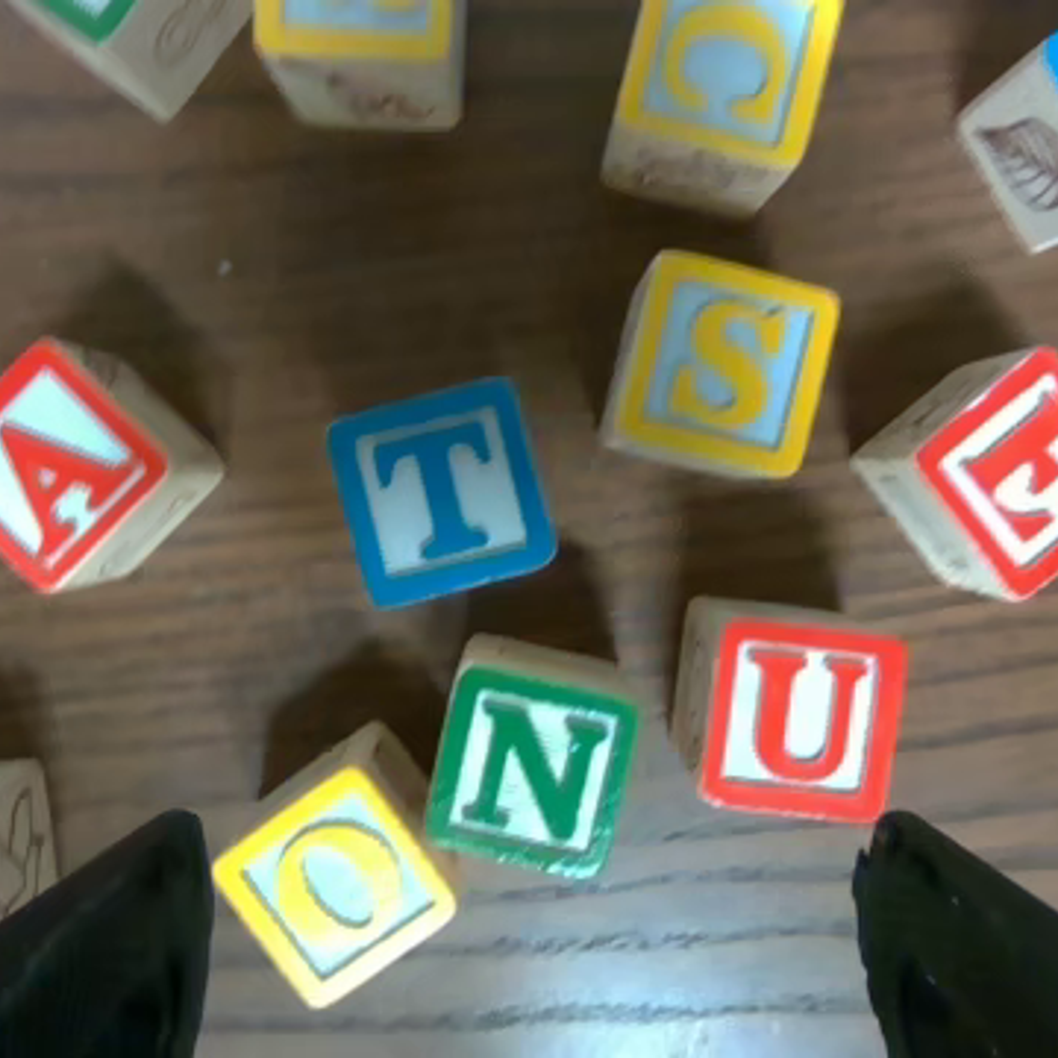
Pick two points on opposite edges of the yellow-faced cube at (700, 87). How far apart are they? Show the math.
Actual size ~ 3.0 cm
Edges: (626, 69), (814, 116)
Size in pixels = sqrt((814 - 626)**2 + (116 - 69)**2) = 194 px
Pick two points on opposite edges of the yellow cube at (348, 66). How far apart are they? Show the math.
Actual size ~ 3.0 cm
Edges: (268, 66), (462, 66)
Size in pixels = 462 - 268 = 194 px
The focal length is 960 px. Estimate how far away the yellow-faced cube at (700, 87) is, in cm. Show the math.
Distance from the camera = focal length * actual size / size in pixels = 960 * 3.0 / 194 = 14.8 cm
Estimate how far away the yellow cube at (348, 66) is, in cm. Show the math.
Distance from the camera = focal length * actual size / size in pixels = 960 * 3.0 / 194 = 14.8 cm
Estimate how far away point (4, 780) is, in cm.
16.8
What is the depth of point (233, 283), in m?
0.176
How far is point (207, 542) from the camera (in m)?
0.178
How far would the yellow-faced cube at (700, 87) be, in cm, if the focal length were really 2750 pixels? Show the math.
Distance from the camera = focal length * actual size / size in pixels = 2750 * 3.0 / 194 = 42.5 cm
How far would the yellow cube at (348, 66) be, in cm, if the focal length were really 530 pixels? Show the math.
Distance from the camera = focal length * actual size / size in pixels = 530 * 3.0 / 194 = 8.2 cm
